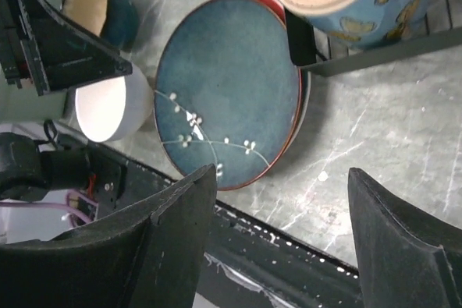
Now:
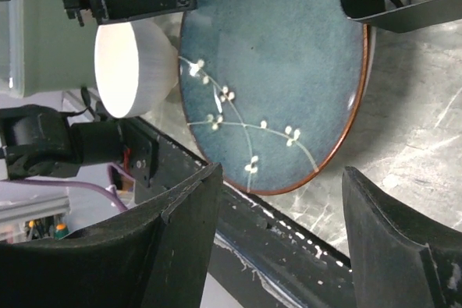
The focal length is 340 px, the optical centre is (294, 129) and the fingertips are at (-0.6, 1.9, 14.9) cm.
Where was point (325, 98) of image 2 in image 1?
[274, 119]
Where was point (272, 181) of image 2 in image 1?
[235, 179]
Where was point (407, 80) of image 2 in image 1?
[331, 107]
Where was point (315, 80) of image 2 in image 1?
[266, 107]
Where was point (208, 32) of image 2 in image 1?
[181, 73]
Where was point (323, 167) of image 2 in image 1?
[273, 165]
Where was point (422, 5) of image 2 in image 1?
[339, 60]
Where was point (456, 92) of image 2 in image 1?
[361, 114]
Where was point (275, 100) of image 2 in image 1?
[235, 122]
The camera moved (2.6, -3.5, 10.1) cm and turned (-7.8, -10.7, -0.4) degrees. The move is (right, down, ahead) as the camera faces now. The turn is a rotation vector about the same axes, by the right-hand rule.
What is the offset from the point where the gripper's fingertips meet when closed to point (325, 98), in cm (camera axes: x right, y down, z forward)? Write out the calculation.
Same point in image 1: (274, 119)
Lens distortion: small
Without the rotation = (274, 119) rotated by (7.8, 10.7, 0.4) degrees = (338, 72)
Disparity in y = 72 - 98 = -26 px
Pixels from centre = 72 - 129 = -57 px
Depth = (focal length * move down - pixels from centre * move ahead) / disparity = (340 * (-3.5) - (-57) * 10.1) / (-26) = (-1190 - (-575.7)) / (-26) = -614.3 / (-26) = 23.6 cm
Right of the camera = (x - centre x) * depth / focal length = (325 - 294) * 23.6 / 340 = 2.2 cm
Down from the camera = (y - centre y) * depth / focal length = (98 - 129) * 23.6 / 340 = -2.2 cm
From the fingertips = (right, down, depth) - fingertips = (2.2, -2.2, 23.6) - (-0.6, 1.9, 14.9) = (2.8, -4.1, 8.7) cm
Would the fingertips close on that exact spot? no
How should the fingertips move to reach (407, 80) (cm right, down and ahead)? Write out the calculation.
Same point in image 1: (331, 107)
Lens distortion: small
Without the rotation = (331, 107) rotated by (7.8, 10.7, 0.4) degrees = (399, 58)
Disparity in y = 58 - 80 = -22 px
Pixels from centre = 58 - 129 = -71 px
Depth = (focal length * move down - pixels from centre * move ahead) / disparity = (340 * (-3.5) - (-71) * 10.1) / (-22) = (-1190 - (-717.1)) / (-22) = -472.9 / (-22) = 21.5 cm
Right of the camera = (x - centre x) * depth / focal length = (407 - 294) * 21.5 / 340 = 7.1 cm
Down from the camera = (y - centre y) * depth / focal length = (80 - 129) * 21.5 / 340 = -3.1 cm
From the fingertips = (right, down, depth) - fingertips = (7.1, -3.1, 21.5) - (-0.6, 1.9, 14.9) = (7.7, -5.0, 6.6) cm
Would the fingertips close on that exact spot? no
